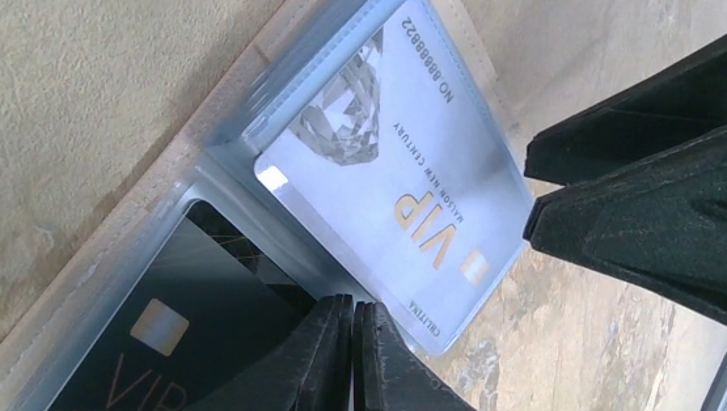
camera-to-pixel 42,176 distance (mm) ... 105
camera-to-pixel 72,72 distance (mm) ... 106
camera-to-pixel 324,196 distance (mm) ... 126
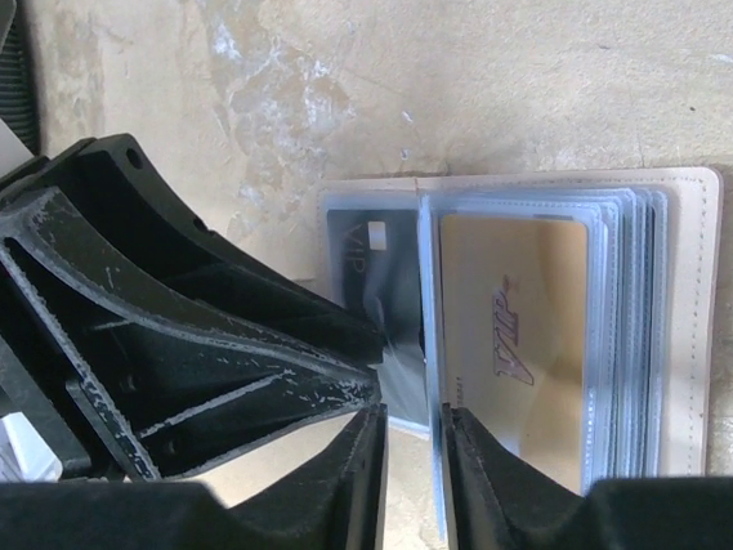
camera-to-pixel 95,298 distance (mm) ... 156
camera-to-pixel 548,23 distance (mm) ... 163
camera-to-pixel 117,331 distance (mm) ... 177
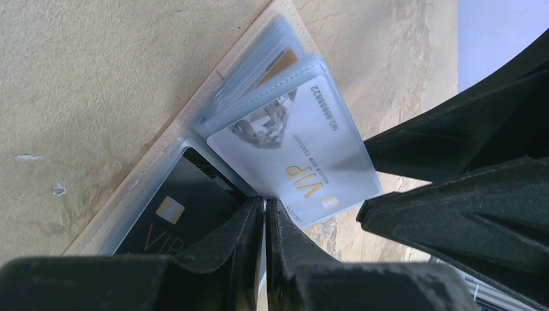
camera-to-pixel 227,280 distance (mm) ... 57
camera-to-pixel 250,187 distance (mm) ... 148
camera-to-pixel 213,223 distance (mm) ... 134
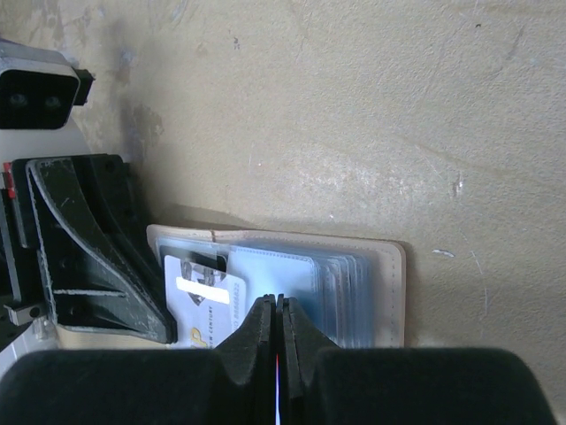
camera-to-pixel 245,358 distance (mm) ... 80
camera-to-pixel 393,196 distance (mm) ... 142
camera-to-pixel 202,286 distance (mm) ... 189
